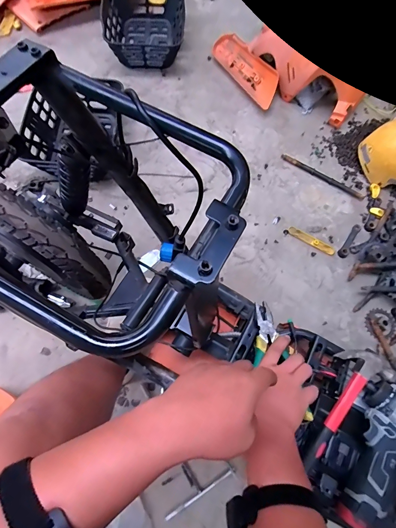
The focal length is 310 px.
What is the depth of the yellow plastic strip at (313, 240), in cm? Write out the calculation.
Endpoints: (288, 228), (335, 253)
True size ≈ 16.3 cm
Size in pixels = √((335 - 288)² + (253 - 228)²) = 53 px
Distance = focal length · true size / size in pixels = 310 · 16.3 / 53 = 95.3 cm
